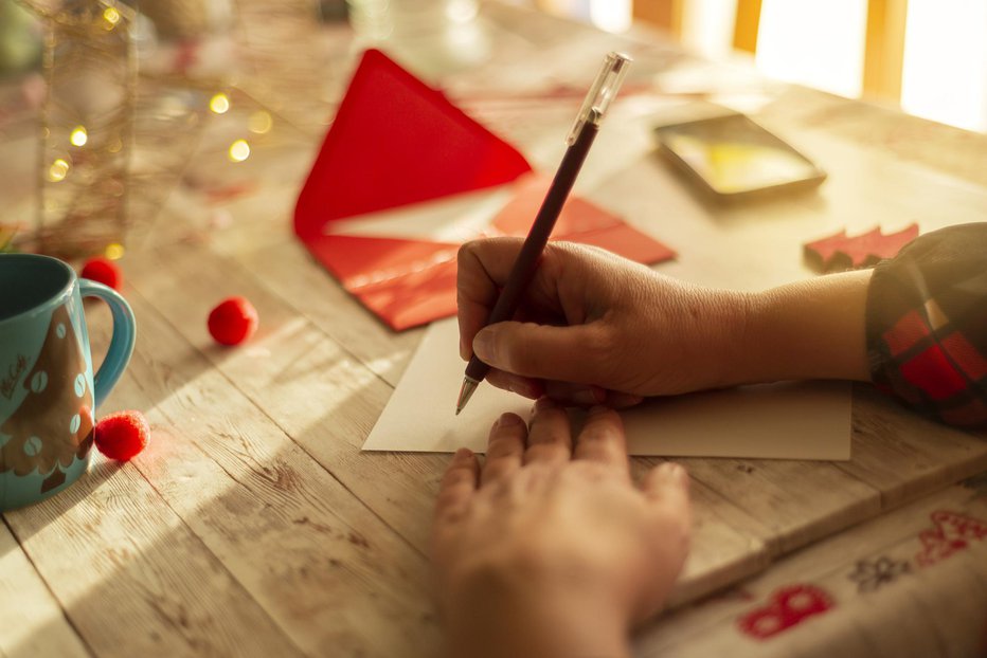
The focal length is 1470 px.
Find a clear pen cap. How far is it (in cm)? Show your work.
Location: (600, 92)
Edge pixels: (570, 144), (624, 54)
Size in the image = sqrt((624 - 570)**2 + (144 - 54)**2) = 105 px
Actual size ~ 3.8 cm
Depth = focal length * actual size / size in the image = 1470 * 3.8 / 105 = 53.2 cm
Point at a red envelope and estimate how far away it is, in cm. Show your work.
Location: (418, 170)
Edge pixels: (313, 167), (673, 253)
Size in the image = sqrt((673 - 313)**2 + (253 - 167)**2) = 370 px
Actual size ~ 18.3 cm
Depth = focal length * actual size / size in the image = 1470 * 18.3 / 370 = 72.7 cm
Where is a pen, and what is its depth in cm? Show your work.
Location: (551, 205)
Edge pixels: (455, 412), (617, 53)
Size in the image = sqrt((617 - 455)**2 + (412 - 53)**2) = 394 px
Actual size ~ 14.4 cm
Depth = focal length * actual size / size in the image = 1470 * 14.4 / 394 = 53.7 cm
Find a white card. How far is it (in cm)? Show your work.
Location: (643, 424)
Edge pixels: (389, 403), (846, 428)
Size in the image = sqrt((846 - 389)**2 + (428 - 403)**2) = 458 px
Actual size ~ 16.8 cm
Depth = focal length * actual size / size in the image = 1470 * 16.8 / 458 = 53.9 cm
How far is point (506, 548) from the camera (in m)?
0.45
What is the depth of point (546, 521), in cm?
45.5
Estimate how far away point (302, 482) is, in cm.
52.2
